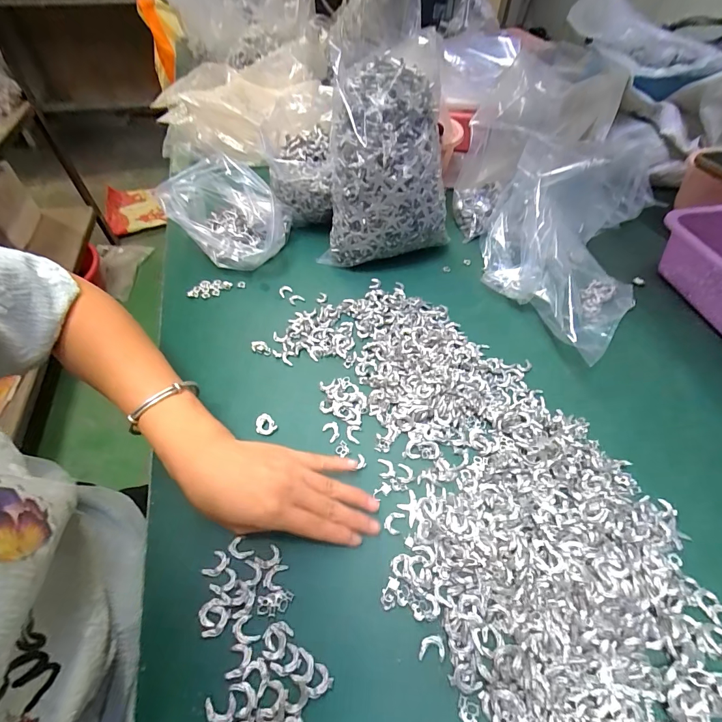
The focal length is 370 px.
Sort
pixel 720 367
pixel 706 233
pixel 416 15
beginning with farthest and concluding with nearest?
pixel 416 15 → pixel 706 233 → pixel 720 367

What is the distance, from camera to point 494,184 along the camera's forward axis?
57.8 cm

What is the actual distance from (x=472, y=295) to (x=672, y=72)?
50.2 centimetres

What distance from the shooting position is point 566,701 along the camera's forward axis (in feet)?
0.774

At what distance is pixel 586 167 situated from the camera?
1.619 feet

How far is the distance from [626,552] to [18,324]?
0.494 m

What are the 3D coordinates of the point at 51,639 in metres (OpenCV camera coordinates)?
(-0.196, 0.176, 0.234)

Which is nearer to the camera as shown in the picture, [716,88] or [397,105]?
[397,105]

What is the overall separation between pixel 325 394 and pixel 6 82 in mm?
1579

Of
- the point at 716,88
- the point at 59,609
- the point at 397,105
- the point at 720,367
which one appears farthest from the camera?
the point at 716,88

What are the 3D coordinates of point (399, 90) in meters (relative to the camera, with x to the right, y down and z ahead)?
(0.041, -0.286, 0.392)

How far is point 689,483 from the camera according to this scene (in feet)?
1.138

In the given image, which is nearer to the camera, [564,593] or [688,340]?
[564,593]

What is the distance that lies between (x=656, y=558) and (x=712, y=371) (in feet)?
0.880

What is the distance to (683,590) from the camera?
0.922 ft

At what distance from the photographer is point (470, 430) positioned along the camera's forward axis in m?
0.369

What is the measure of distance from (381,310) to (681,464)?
347 millimetres

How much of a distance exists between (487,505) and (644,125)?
0.690 meters

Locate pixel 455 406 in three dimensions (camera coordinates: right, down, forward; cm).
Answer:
(9.6, 4.6, 37.5)

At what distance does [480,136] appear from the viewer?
1.751 ft

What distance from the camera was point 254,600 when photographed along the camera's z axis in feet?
0.894

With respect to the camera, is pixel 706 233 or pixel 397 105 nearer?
pixel 397 105

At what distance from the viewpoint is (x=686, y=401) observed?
1.327ft
